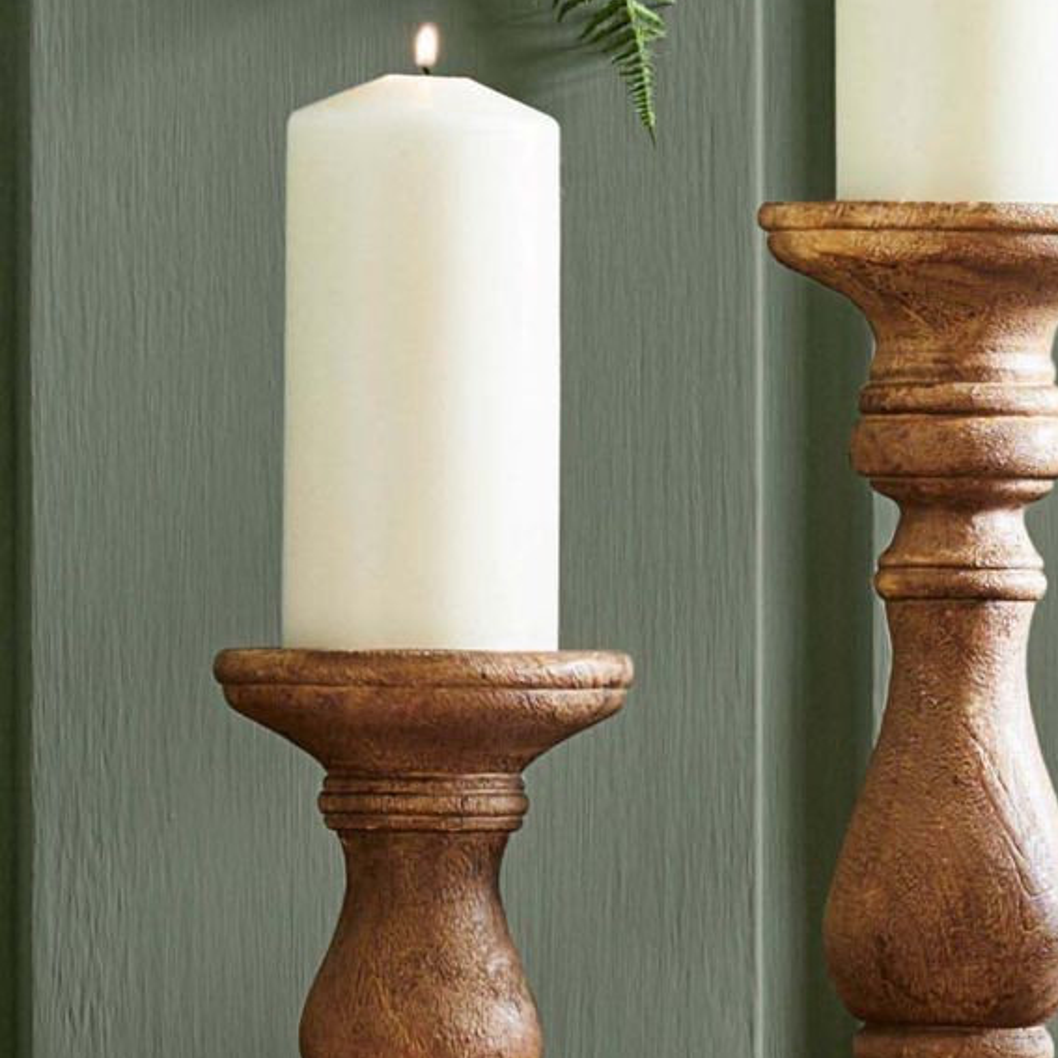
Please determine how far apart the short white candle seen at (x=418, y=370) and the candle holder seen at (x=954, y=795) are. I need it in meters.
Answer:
about 0.18 m
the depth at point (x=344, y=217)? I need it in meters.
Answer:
about 1.23 m
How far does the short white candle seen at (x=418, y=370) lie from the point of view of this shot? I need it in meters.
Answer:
about 1.23 m
